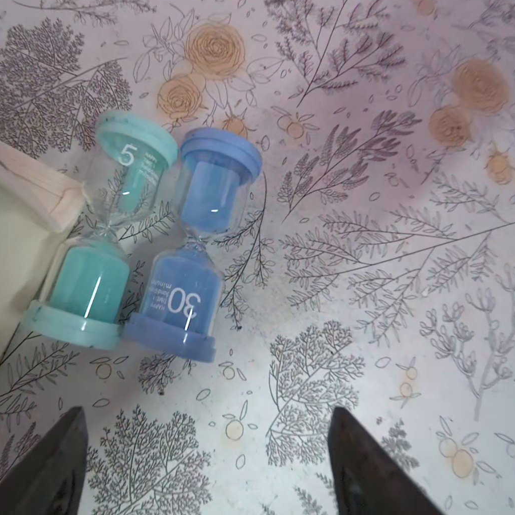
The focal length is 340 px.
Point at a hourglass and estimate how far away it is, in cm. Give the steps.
Location: (71, 312)
Edge pixels: (67, 341), (142, 118)
Apparent size = sqrt((142 - 67)^2 + (341 - 118)^2) = 235 px
Real size: about 10.0 cm
Depth = focal length * real size / apparent size = 340 * 10.0 / 235 = 14.5 cm
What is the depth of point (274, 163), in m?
0.20
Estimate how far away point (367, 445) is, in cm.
7.6
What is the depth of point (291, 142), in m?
0.20
